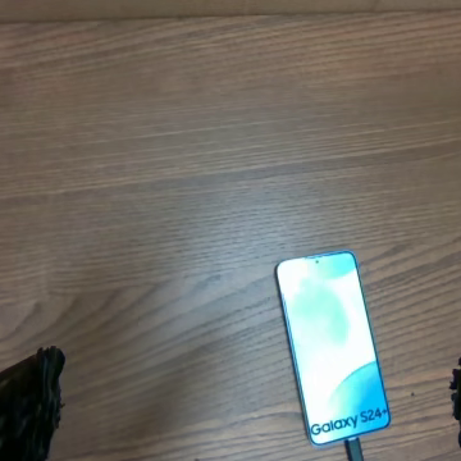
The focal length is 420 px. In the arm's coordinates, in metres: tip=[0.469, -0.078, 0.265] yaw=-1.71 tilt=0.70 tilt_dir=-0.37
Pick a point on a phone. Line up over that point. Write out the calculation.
Phone: pixel (345, 404)
Where the gripper would land: (198, 338)
Offset right in the picture ≈ 0.126 m
Offset up in the picture ≈ -0.053 m
Picture right, in the arm's axes = (cos(yaw), sin(yaw)) = (cos(-1.71), sin(-1.71)) = (-0.139, -0.990)
Picture up, in the arm's axes = (-sin(yaw), cos(yaw)) = (0.990, -0.139)
Move = offset right × picture right + offset up × picture up = 0.126 × (-0.139, -0.990) + (-0.053) × (0.990, -0.139) = (-0.070, -0.117) m
New position = tip + move = (0.469, -0.078) + (-0.070, -0.117) = (0.399, -0.195) m
Distance to move = √((-0.070)² + (-0.117)²) = 0.136 m
Already lined up (within 0.02 m)? 0.136 ≥ 0.02, so no
